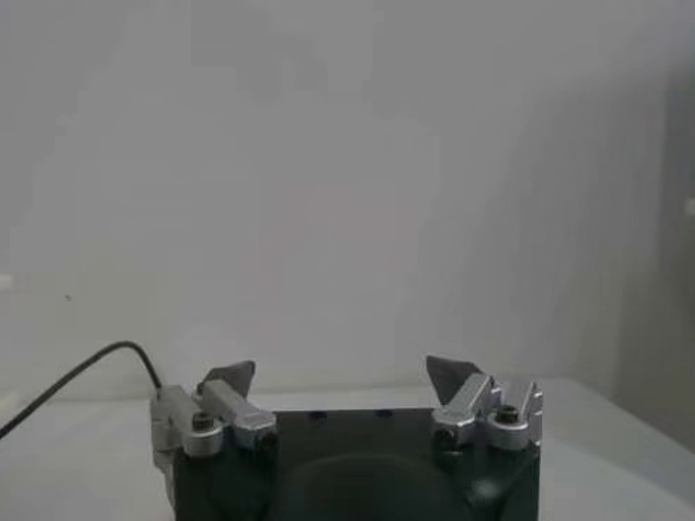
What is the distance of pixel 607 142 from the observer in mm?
605

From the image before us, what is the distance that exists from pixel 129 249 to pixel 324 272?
234mm

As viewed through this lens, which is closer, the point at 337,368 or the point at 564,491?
the point at 564,491

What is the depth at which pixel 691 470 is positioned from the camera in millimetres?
390

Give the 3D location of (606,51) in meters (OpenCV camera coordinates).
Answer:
(0.322, -0.260, 0.594)

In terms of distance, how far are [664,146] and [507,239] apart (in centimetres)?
23.9

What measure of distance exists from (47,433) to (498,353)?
535mm

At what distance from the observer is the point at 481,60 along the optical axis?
57.5 centimetres

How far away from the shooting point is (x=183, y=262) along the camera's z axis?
55.6 centimetres

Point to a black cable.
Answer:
(47,397)

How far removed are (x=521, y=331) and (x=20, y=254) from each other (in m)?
0.622

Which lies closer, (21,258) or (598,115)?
(21,258)

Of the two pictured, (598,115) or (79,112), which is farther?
(598,115)

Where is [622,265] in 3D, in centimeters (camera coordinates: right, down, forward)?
(35.7, 0.7, 61.9)

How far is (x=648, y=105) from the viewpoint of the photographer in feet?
1.993

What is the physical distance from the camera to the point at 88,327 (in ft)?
1.816

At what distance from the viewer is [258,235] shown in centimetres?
56.3

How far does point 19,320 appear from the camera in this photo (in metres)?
0.544
